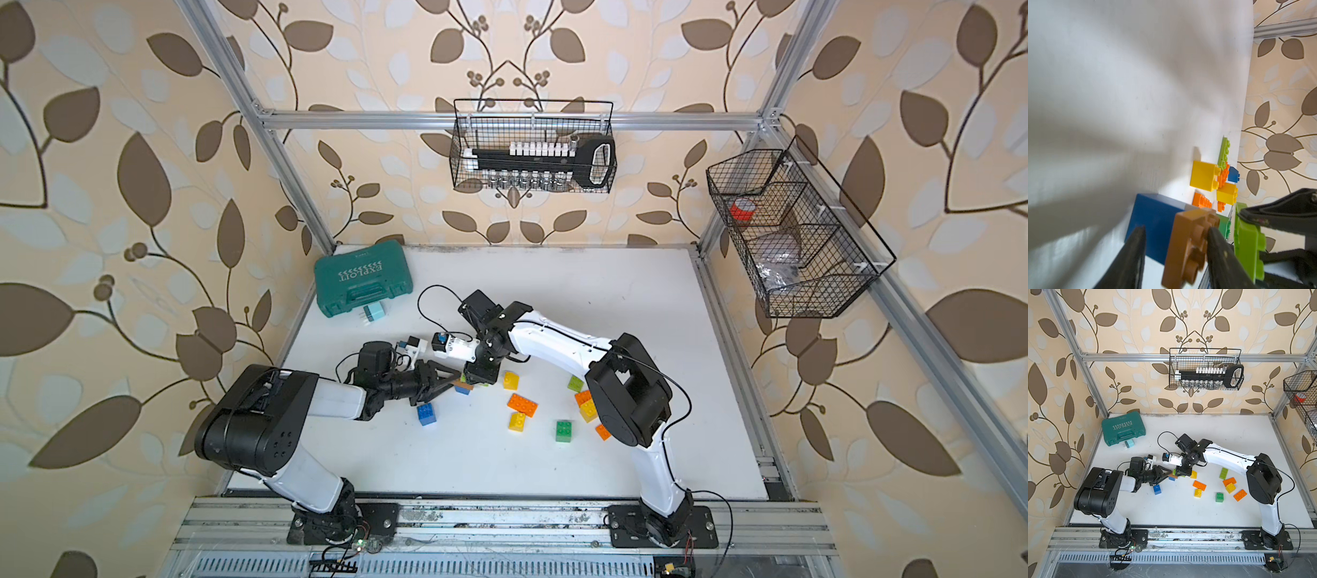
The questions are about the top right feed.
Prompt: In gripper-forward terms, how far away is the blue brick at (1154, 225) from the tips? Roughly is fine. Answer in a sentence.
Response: Looking down the gripper's axis, the fingertips are behind the blue brick at (1154, 225) by 8 millimetres.

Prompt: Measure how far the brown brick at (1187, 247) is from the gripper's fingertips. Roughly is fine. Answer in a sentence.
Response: The distance from the fingertips to the brown brick at (1187, 247) is 22 millimetres.

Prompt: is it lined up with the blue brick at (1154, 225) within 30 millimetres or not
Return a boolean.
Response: true

